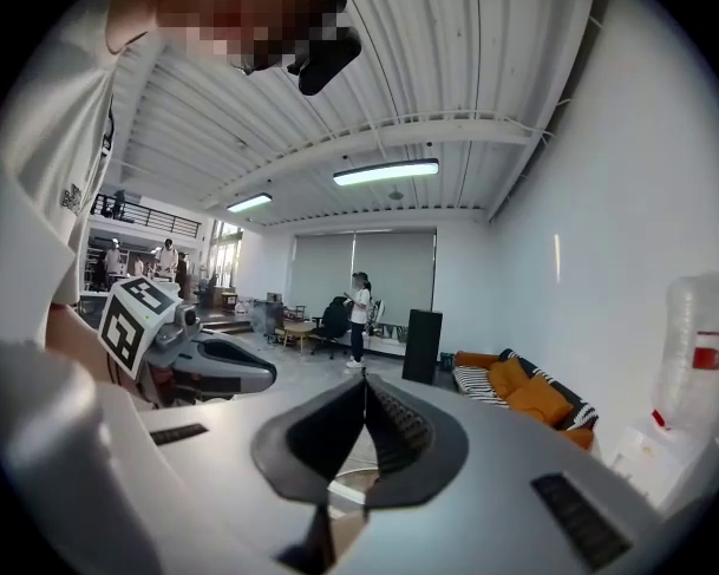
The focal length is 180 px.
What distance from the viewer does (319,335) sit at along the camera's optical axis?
3.406 meters

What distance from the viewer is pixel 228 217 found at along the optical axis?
12.509 feet

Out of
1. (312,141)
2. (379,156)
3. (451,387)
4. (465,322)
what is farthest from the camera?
(465,322)

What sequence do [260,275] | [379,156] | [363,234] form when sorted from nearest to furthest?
[379,156] → [363,234] → [260,275]

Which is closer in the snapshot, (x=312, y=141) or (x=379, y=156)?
(x=312, y=141)

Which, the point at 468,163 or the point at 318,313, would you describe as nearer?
the point at 468,163

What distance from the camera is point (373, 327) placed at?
354.3 centimetres

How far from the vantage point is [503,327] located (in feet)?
7.033

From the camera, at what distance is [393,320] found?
347.2cm

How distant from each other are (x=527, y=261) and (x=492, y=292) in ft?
3.832

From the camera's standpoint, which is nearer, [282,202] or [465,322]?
[465,322]

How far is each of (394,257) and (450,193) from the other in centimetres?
160.5

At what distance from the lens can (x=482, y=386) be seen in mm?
1445

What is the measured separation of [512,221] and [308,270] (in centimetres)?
422.3

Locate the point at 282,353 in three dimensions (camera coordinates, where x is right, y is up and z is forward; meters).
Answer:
(-1.430, -1.223, 3.075)

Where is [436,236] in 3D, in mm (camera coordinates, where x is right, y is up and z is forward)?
(1484, 992, 3232)

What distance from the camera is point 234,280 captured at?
5.166 metres

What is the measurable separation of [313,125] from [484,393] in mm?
3229

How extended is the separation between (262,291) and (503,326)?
5548 mm

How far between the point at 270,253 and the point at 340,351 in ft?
11.058

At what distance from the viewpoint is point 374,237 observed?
3.799m

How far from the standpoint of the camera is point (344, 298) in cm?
382.1

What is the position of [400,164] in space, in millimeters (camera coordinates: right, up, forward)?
(419, 1277, 1617)
